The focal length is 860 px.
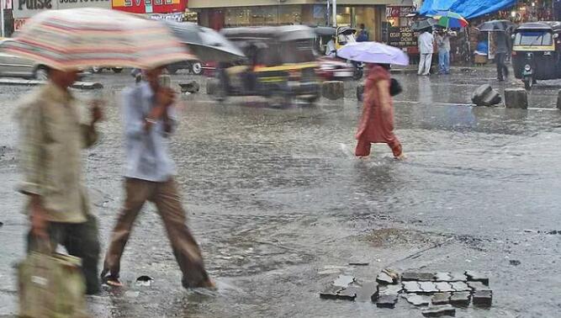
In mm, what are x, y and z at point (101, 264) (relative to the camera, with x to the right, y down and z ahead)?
(-1397, 823, 6703)

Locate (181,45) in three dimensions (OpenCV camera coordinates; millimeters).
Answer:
(-620, -706, 5367)

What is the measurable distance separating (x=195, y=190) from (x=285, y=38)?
30.9 ft

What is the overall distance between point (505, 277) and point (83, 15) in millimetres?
3636

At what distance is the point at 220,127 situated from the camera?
1536 cm

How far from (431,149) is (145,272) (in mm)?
6858

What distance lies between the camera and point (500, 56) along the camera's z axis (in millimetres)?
25625

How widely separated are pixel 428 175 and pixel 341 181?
1.14 meters

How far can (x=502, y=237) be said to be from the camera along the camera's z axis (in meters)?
7.53

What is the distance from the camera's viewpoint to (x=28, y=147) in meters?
4.52

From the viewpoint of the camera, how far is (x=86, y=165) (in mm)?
11508

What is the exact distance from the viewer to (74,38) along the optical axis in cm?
451

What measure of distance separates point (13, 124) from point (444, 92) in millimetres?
11053

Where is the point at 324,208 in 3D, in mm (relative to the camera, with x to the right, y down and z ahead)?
(448, 504, 8805)

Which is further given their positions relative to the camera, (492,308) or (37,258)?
(492,308)

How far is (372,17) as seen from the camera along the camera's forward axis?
39531 millimetres

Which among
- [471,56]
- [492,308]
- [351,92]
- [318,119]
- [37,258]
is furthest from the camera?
[471,56]

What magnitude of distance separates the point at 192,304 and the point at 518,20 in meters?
31.9

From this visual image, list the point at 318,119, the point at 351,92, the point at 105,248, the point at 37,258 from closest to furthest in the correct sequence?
1. the point at 37,258
2. the point at 105,248
3. the point at 318,119
4. the point at 351,92

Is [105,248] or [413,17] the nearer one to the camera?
[105,248]

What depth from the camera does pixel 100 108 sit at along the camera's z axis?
4.83 m

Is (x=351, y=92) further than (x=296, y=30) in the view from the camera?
Yes

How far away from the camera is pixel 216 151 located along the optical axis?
1251cm
